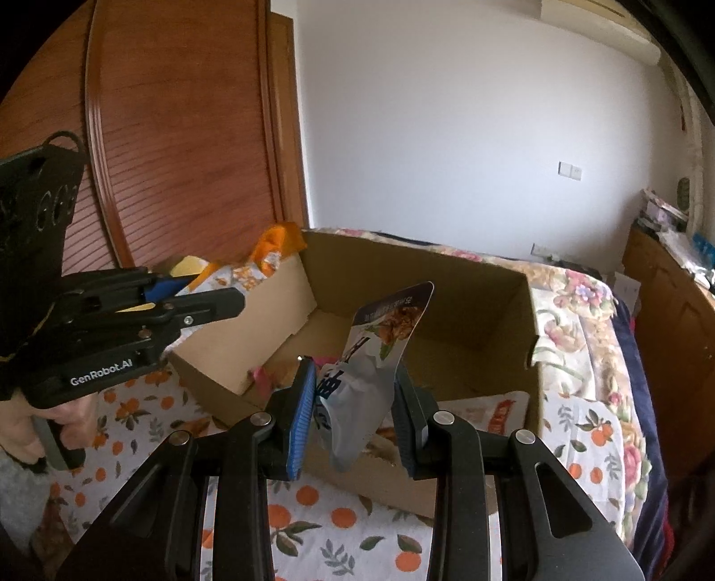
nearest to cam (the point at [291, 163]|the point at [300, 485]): the point at [300, 485]
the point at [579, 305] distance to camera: 76.9 cm
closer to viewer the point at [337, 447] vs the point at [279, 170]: the point at [337, 447]
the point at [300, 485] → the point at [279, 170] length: 112.7 cm
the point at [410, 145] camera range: 161.6 cm
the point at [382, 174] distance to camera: 182.4 cm
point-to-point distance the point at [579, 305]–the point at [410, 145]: 142.4 cm
